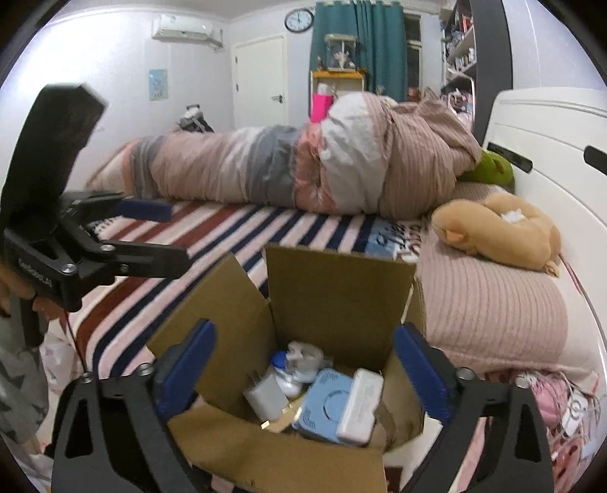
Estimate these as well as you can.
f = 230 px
- point-to-point distance pixel (258, 360)–pixel (199, 178) (cm): 64.3
- pixel (387, 134) depth (from camera) (cm): 48.5
- more distant of pixel (258, 360) / pixel (151, 131): pixel (151, 131)
- depth of pixel (123, 391) (cm): 5.1
